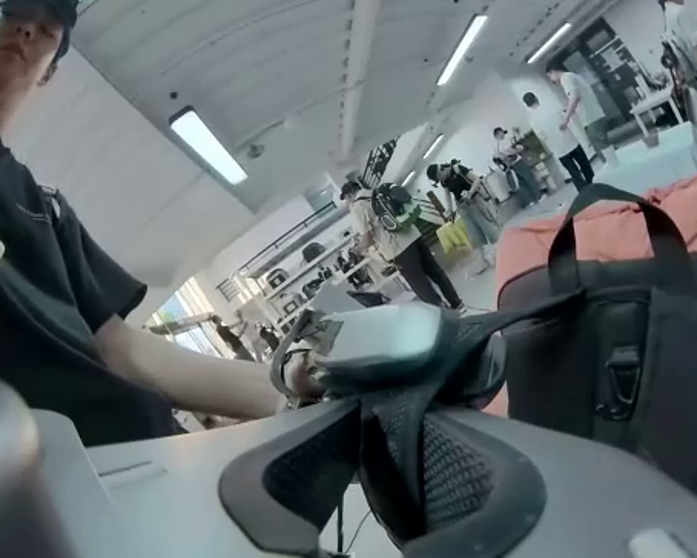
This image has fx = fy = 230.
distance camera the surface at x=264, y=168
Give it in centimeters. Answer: 309.0
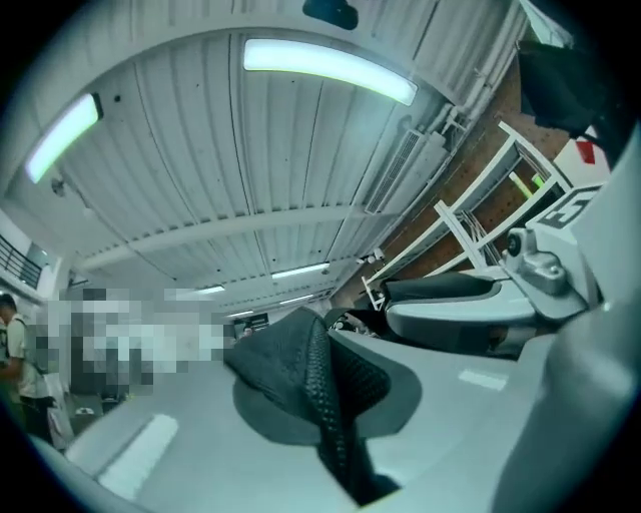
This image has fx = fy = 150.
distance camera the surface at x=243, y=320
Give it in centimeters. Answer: 471.1
